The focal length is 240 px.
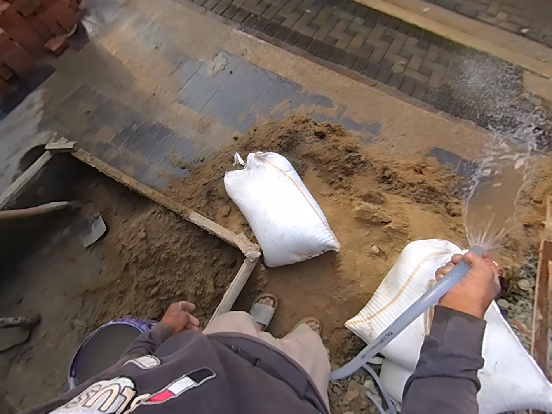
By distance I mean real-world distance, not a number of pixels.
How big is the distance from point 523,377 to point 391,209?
748 millimetres

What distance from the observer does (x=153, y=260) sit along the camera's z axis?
1.111 meters

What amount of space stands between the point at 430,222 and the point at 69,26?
2.959 m

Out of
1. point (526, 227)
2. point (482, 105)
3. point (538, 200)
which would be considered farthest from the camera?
point (482, 105)

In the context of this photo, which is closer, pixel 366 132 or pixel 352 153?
pixel 352 153

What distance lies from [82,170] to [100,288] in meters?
0.651

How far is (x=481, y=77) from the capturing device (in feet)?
6.282

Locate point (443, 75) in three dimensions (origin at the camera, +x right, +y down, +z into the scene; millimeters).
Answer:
(1308, -1023, 1902)

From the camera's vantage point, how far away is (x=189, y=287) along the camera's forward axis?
117.9cm

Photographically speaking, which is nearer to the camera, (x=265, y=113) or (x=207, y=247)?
(x=207, y=247)

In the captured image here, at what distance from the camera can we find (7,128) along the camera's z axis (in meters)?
1.571

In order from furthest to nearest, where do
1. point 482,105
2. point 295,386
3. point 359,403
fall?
point 482,105
point 359,403
point 295,386

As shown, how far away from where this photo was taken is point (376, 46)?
1992 mm

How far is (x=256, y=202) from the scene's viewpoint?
1.106 meters

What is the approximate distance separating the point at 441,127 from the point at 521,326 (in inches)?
49.97

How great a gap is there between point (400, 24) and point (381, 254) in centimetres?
215.3

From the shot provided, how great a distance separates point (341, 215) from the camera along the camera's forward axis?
3.894 ft

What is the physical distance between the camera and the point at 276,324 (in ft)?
4.015

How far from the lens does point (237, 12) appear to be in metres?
2.061

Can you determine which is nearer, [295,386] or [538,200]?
[295,386]

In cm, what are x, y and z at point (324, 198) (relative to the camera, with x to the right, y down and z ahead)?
(26.0, -4.4, 129.5)

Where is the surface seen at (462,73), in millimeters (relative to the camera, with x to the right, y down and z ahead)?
(1474, -1049, 1920)

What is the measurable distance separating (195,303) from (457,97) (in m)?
2.265
